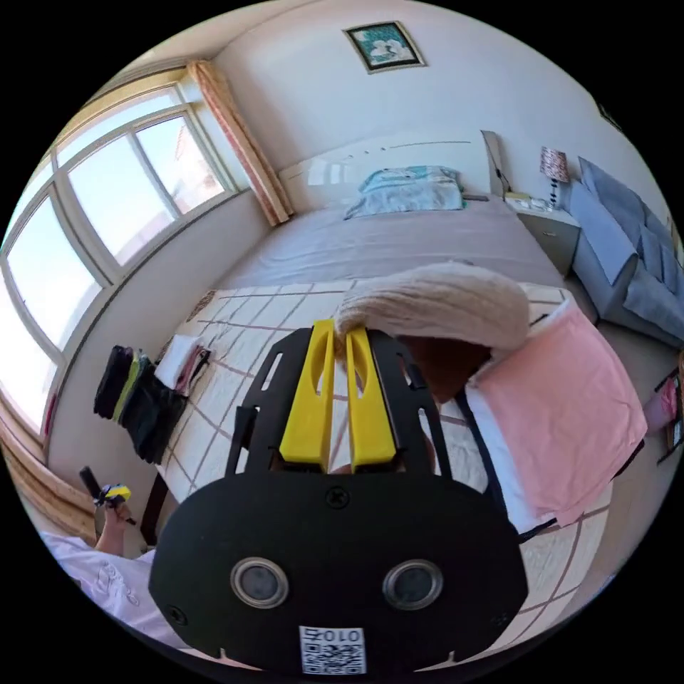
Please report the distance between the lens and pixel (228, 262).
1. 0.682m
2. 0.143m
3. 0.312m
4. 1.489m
4.

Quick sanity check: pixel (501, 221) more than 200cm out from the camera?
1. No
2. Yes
1.

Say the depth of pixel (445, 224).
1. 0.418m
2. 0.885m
2.

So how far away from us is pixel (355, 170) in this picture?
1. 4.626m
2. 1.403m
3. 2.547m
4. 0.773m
2.

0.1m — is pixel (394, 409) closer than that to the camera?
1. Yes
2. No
1.

